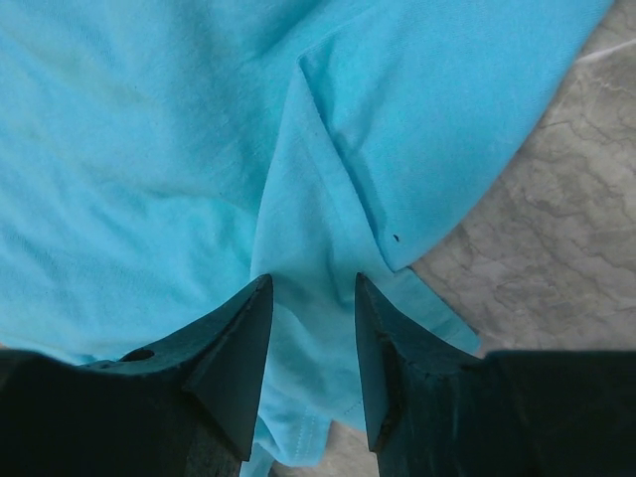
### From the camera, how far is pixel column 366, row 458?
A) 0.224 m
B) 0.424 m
A

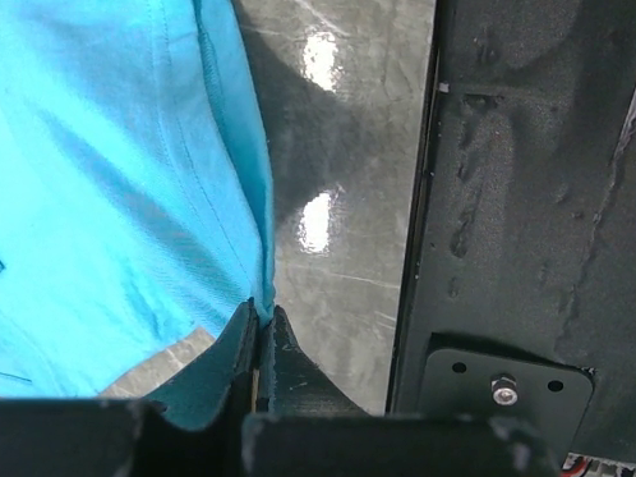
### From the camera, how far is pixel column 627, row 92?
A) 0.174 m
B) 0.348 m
A

